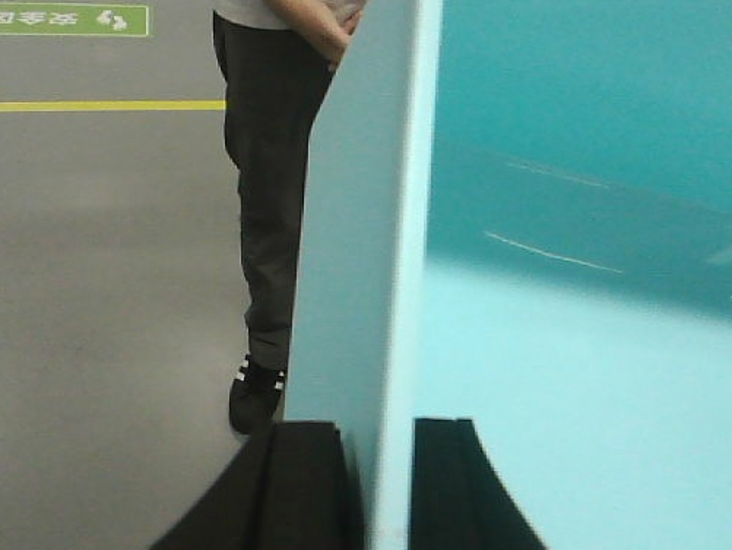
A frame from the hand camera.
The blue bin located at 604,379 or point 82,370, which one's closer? the blue bin located at 604,379
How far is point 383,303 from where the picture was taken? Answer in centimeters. 12.6 centimeters
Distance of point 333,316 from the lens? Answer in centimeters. 18.2 centimeters
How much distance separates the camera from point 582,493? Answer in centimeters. 23.3 centimeters
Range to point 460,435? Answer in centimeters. 10.7 centimeters
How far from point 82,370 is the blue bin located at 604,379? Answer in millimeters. 1403 millimeters
